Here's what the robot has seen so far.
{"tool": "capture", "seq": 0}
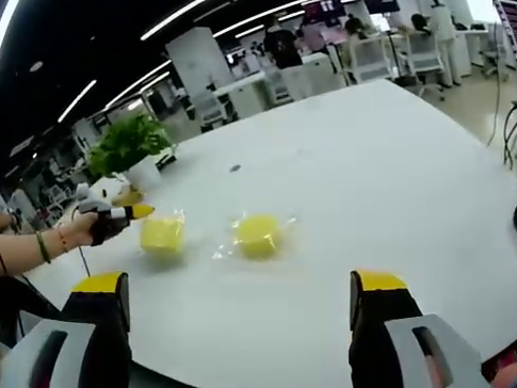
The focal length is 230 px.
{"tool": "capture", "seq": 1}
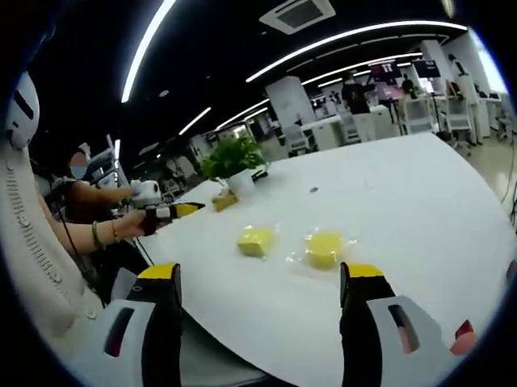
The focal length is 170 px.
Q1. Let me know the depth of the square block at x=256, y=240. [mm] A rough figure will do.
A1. 446 mm

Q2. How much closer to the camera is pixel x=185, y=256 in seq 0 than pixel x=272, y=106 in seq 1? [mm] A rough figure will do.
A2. 5027 mm

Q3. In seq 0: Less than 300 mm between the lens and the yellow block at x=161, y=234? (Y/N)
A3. N

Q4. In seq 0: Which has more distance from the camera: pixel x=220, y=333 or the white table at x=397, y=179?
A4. the white table at x=397, y=179

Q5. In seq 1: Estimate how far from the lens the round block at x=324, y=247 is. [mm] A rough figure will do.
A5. 319 mm

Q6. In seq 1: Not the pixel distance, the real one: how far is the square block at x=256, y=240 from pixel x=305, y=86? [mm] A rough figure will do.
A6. 6387 mm

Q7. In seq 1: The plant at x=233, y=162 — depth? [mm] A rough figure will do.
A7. 885 mm

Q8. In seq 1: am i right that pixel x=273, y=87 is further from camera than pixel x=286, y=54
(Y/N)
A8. Y

